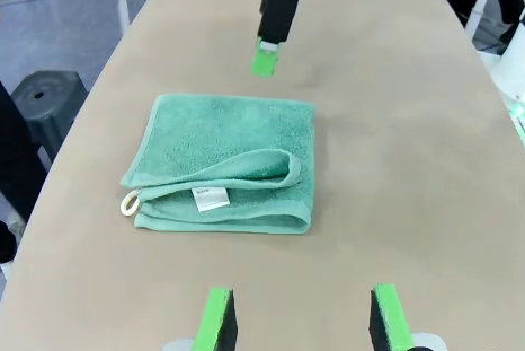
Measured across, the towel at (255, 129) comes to 19.2 cm.
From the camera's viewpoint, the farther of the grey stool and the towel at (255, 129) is the grey stool.
